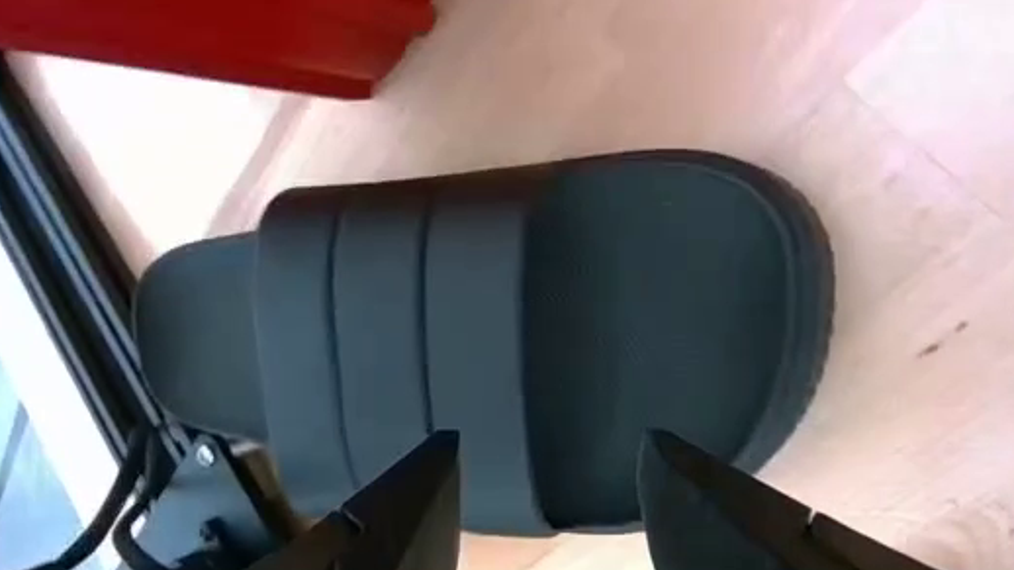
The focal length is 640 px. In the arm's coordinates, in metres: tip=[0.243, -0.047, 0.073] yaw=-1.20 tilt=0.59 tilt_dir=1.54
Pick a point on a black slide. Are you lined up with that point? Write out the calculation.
Black slide: at (553, 308)
Spot straight below the gripper: (532, 457)
Offset right in the image ~ -0.015 m (measured parallel to the ground, though from here the point appears right of the landing spot)
Offset up in the image ~ 0.023 m
Image right, in the arm's axes = (cos(yaw), sin(yaw)) = (cos(-1.20), sin(-1.20)) = (0.362, -0.932)
Image up, in the arm's axes = (-sin(yaw), cos(yaw)) = (0.932, 0.362)
Move = offset right * image right + offset up * image up = -0.015 * (0.362, -0.932) + 0.023 * (0.932, 0.362) = (0.016, 0.022) m
Target = tip + move = (0.243, -0.047) + (0.016, 0.022) = (0.259, -0.025) m
Distance to move = sqrt(0.016**2 + 0.022**2) = 0.027 m
Lined up (within 0.02 m)? 0.027 >= 0.02, so no
